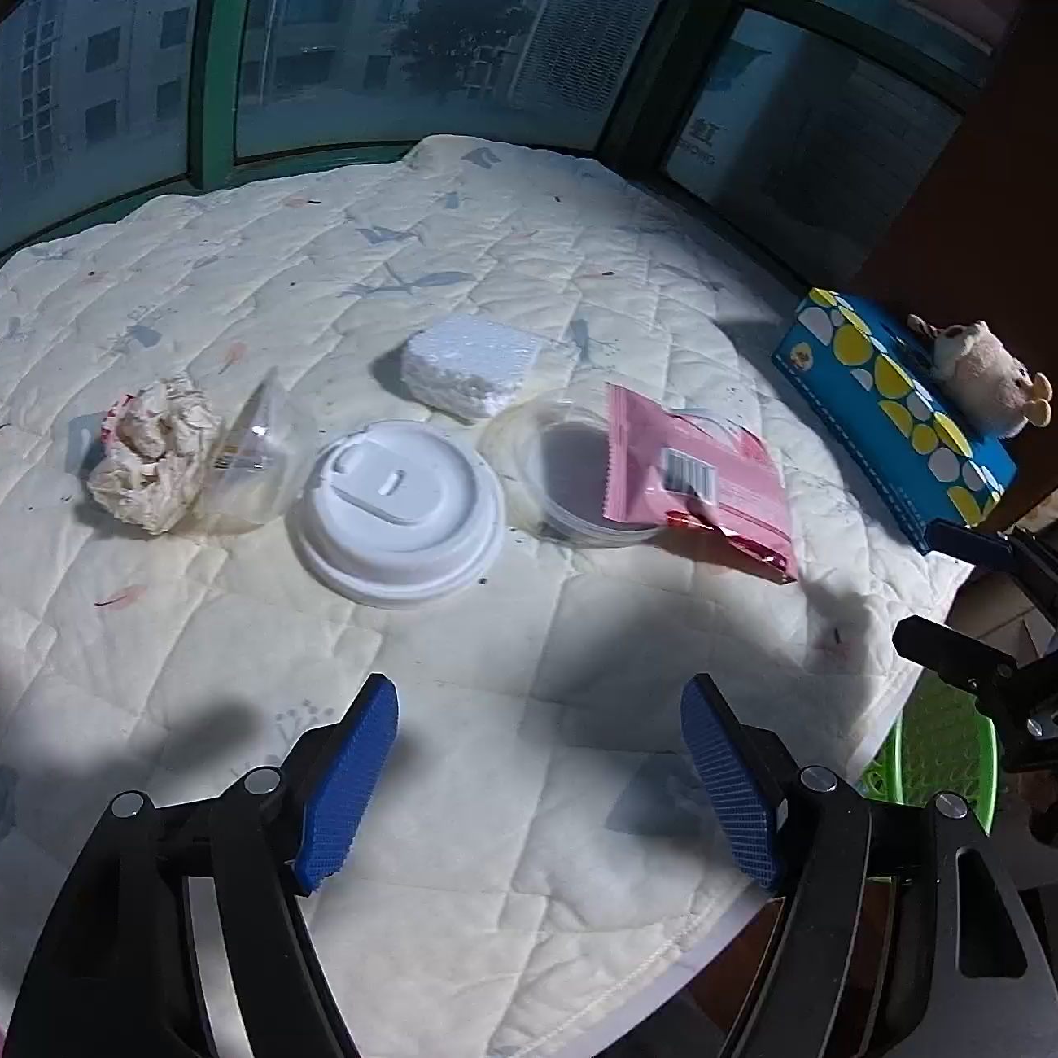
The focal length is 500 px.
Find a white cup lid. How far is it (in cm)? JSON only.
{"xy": [400, 513], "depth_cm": 19.7}
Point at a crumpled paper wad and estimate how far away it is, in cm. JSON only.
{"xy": [151, 456], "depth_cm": 16.1}
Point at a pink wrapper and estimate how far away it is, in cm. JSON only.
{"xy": [701, 489], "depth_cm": 22.5}
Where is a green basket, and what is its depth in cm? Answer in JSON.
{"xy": [937, 766], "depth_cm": 40.1}
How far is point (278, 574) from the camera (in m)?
0.19
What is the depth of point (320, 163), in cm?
40.7
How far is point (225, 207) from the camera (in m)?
0.32
